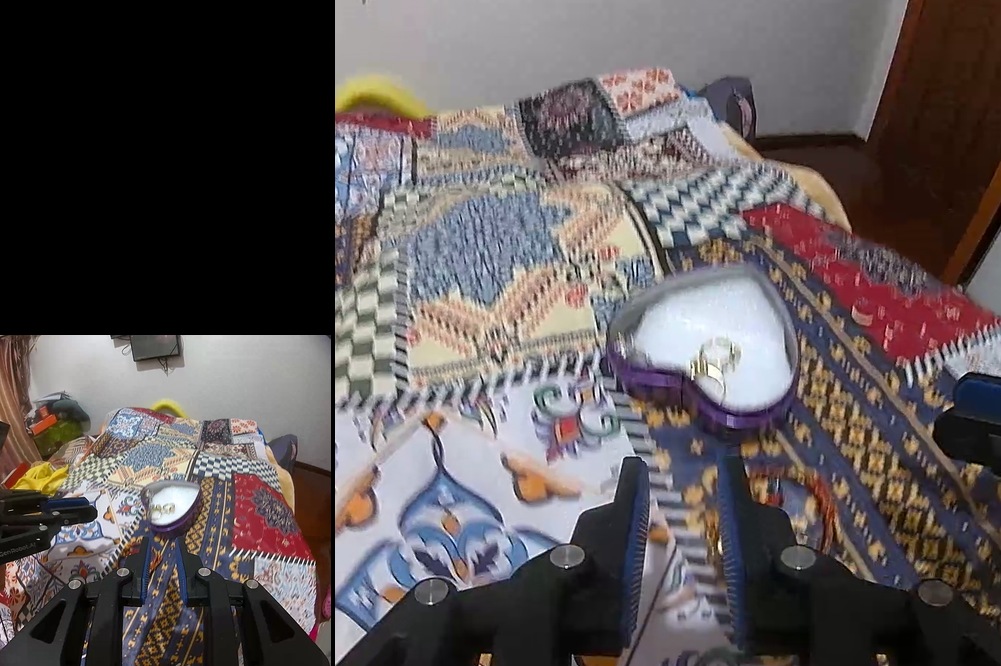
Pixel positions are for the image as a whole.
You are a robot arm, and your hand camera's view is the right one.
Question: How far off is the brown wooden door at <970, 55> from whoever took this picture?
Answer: 124.0 centimeters

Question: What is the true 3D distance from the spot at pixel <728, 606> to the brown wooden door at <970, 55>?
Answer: 201.8 centimeters

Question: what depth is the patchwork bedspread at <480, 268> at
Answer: 28.2 centimeters

